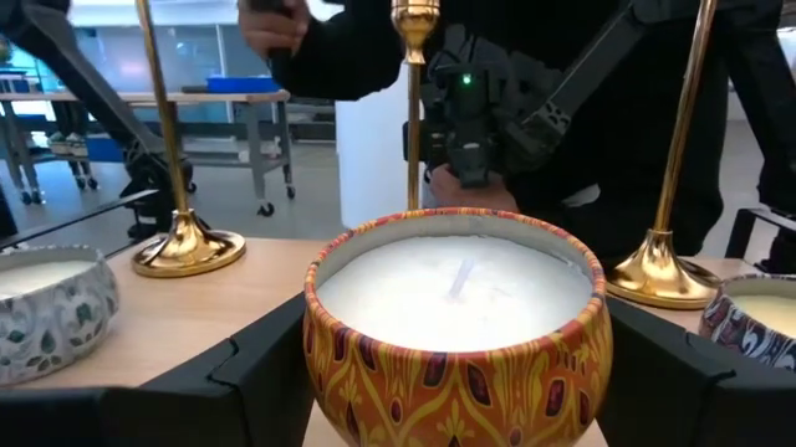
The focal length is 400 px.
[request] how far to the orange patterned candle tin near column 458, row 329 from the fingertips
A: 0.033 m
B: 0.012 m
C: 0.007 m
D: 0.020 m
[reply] A: 0.033 m
